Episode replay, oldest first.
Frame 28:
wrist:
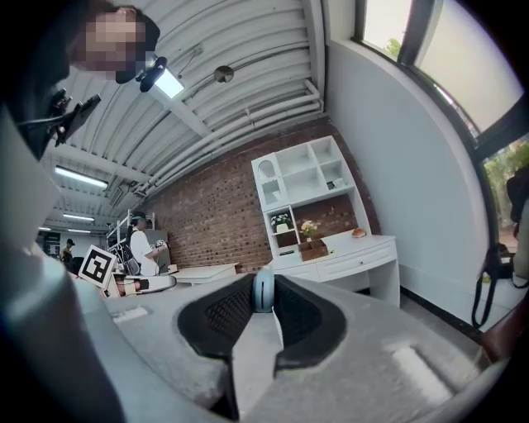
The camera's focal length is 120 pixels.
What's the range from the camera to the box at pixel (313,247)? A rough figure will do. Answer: Around 0.9 meters
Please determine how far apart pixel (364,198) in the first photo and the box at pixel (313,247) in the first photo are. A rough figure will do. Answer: Around 1.1 meters
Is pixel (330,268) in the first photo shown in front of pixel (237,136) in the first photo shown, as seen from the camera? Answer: Yes
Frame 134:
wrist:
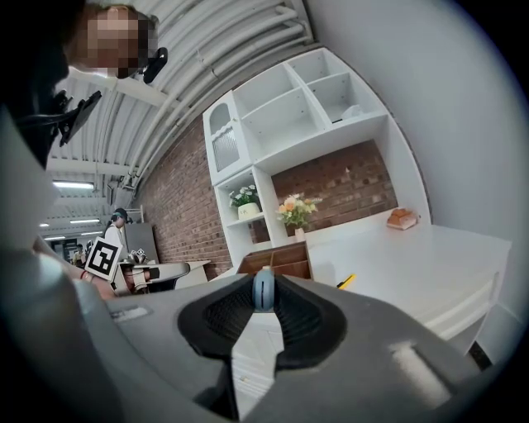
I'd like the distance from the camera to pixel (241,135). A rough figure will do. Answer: Around 0.6 meters
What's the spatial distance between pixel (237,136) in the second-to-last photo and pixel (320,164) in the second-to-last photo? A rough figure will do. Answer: Around 1.3 meters
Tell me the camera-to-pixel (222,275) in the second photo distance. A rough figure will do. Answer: Around 0.6 meters
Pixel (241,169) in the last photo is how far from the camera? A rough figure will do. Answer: Around 0.6 meters
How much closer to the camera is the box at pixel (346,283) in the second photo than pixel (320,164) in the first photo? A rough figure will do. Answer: 1.0 meters
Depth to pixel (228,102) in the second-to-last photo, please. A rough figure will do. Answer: Around 1.5 meters
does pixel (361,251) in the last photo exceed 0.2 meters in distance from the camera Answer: Yes
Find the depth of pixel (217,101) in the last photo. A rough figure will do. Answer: Around 0.7 meters
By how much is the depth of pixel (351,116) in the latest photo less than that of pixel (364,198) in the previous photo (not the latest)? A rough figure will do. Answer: 0.9 meters
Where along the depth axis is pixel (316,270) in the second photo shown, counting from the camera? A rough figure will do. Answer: Around 0.4 meters
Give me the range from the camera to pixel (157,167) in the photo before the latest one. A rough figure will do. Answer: Around 2.2 meters
